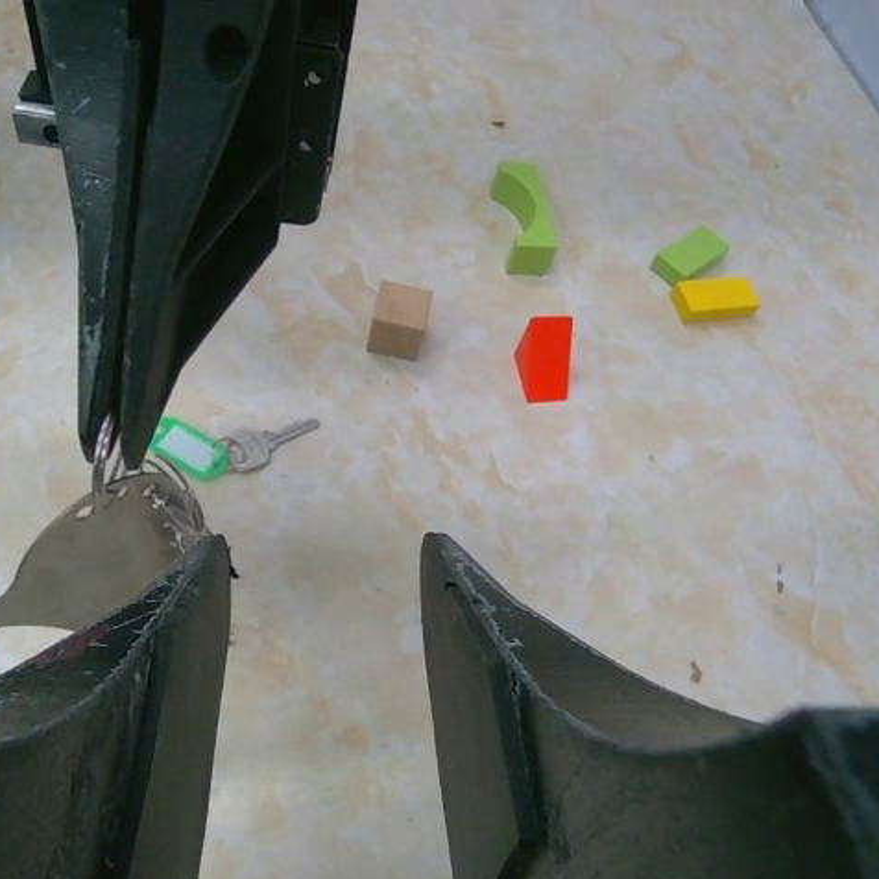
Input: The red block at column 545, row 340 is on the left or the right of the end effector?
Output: right
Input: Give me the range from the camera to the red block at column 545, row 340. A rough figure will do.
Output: 45 centimeters
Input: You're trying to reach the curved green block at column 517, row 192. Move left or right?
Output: right
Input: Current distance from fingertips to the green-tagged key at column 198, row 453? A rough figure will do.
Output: 28 centimeters
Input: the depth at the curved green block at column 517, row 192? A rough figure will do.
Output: 52 centimeters
